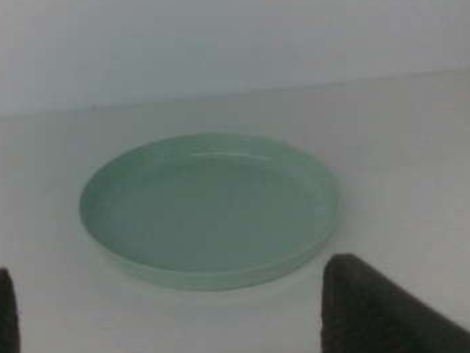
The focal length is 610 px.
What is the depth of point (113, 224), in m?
0.45
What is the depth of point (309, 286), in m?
0.38
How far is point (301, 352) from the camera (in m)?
0.33
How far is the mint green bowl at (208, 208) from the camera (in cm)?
44.1
